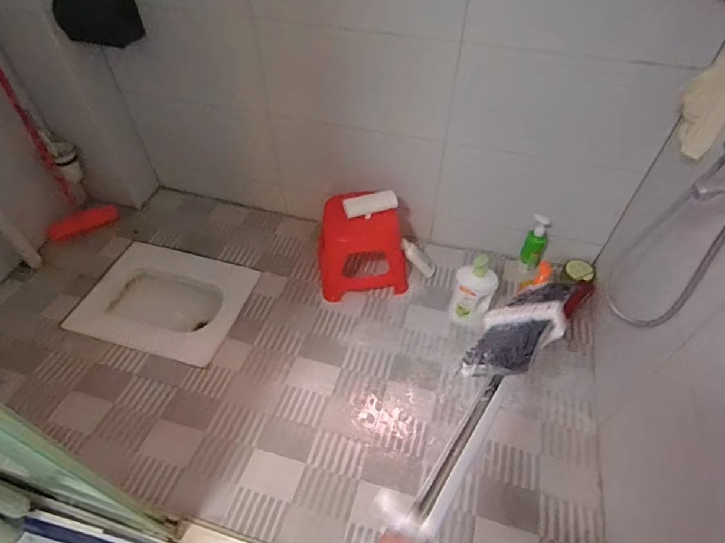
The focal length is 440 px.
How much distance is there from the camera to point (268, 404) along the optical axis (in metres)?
1.288

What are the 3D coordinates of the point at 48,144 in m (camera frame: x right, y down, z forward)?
(-1.114, -0.450, 1.568)

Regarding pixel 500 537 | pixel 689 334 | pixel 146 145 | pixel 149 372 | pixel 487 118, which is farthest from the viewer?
pixel 146 145

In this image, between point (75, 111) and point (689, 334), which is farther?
point (75, 111)

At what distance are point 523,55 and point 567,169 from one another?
0.410 m

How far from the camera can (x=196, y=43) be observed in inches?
59.58

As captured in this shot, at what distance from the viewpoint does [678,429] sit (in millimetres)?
877

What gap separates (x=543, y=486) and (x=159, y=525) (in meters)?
0.973

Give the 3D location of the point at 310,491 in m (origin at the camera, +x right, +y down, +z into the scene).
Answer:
(-0.134, 0.565, 1.132)

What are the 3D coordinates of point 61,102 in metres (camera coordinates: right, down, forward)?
(-1.069, -0.598, 1.567)

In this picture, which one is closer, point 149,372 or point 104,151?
point 149,372

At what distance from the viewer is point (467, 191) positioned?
1705mm

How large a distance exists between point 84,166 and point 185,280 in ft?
1.971

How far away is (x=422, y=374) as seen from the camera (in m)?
1.366

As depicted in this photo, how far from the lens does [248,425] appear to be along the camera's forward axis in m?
1.250

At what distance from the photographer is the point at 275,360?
4.586 ft

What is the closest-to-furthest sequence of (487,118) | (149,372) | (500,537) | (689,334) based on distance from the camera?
(689,334) → (500,537) → (149,372) → (487,118)

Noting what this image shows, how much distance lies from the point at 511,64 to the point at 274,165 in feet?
2.985

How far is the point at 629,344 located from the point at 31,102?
1.980 meters

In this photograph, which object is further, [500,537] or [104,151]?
[104,151]

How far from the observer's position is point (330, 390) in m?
1.318

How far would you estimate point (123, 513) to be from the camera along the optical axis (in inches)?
40.68

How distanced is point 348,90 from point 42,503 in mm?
1494
